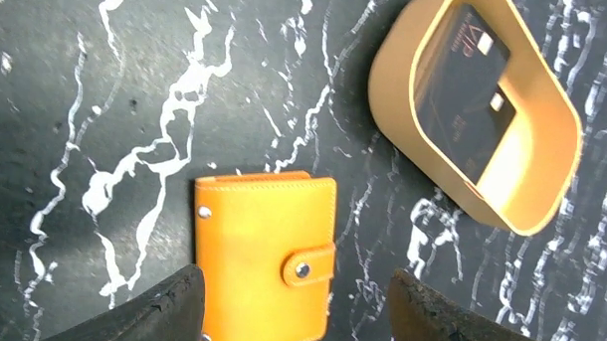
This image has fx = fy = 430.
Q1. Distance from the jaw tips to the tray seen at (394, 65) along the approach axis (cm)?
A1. The tray seen at (394, 65) is 13.6 cm ahead.

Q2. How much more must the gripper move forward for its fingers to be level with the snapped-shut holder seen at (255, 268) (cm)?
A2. Looks like 4.9 cm.

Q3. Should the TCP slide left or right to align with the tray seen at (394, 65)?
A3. Right, as far as I can tell.

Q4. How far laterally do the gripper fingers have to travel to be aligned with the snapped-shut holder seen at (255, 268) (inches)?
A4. 0.9 in to the left.

